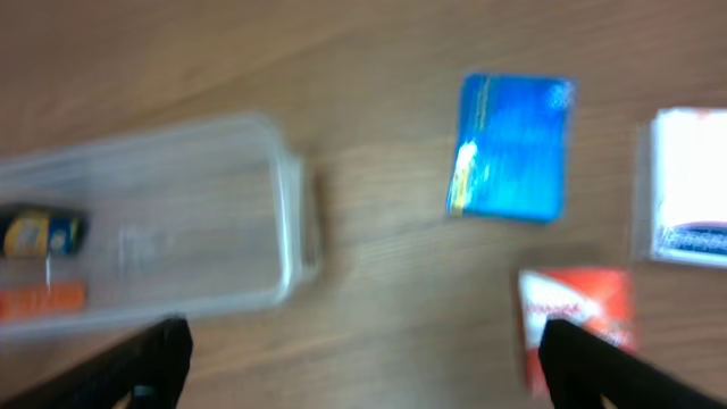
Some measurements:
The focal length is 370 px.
The alignment correction needed for the blue box near (516, 109) in the gripper frame is 12.2 cm right and 1.8 cm up.
The forward distance from the fingertips along the tool axis to the container near (190, 192) is 26.5 cm.
The blue box near (516, 109) appears at a camera distance of 29.0 cm.
Relative to the jaws, the side-to-side position of the container near (190, 192) is 17.1 cm left.
